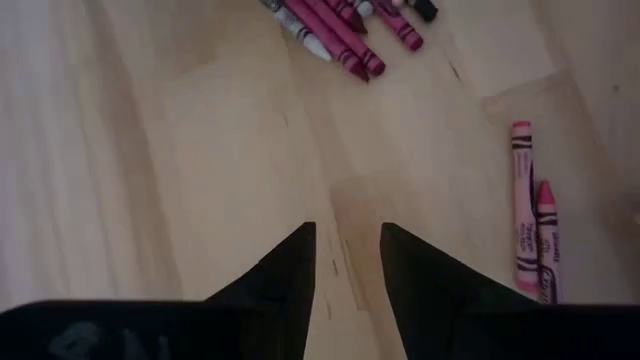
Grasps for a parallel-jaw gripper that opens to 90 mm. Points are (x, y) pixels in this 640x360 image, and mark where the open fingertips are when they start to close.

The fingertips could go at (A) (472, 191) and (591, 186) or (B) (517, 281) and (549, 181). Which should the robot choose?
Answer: A

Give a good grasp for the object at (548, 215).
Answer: [[481, 220], [589, 219]]

